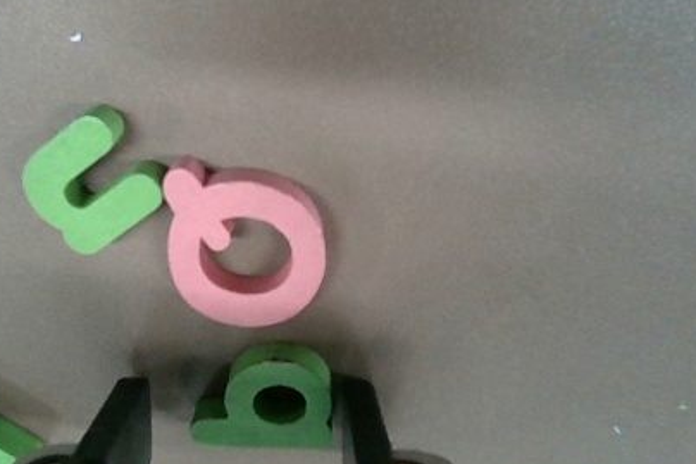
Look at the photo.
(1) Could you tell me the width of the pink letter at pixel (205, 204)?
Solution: 3.1 cm
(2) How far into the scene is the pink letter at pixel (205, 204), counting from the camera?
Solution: 13.1 cm
